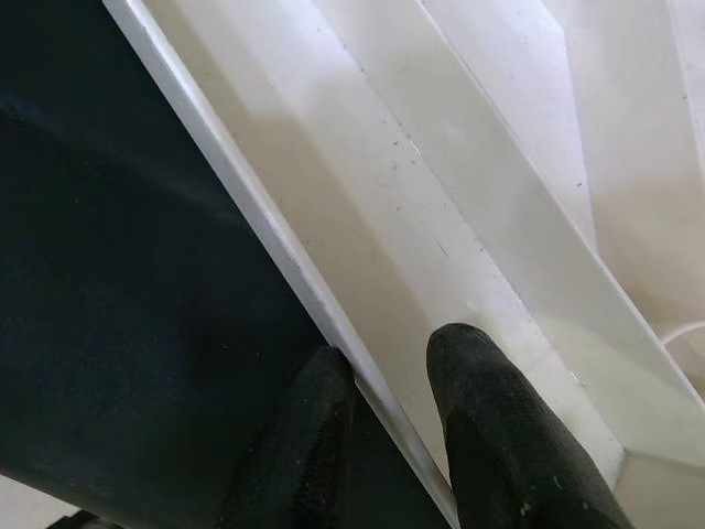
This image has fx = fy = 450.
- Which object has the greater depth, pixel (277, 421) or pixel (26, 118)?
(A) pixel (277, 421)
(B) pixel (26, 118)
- (B)
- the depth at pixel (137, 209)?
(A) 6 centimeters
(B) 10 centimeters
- (B)
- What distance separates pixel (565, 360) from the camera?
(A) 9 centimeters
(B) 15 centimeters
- (B)
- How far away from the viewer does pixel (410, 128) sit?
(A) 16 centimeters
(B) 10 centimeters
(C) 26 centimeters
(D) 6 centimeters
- (A)
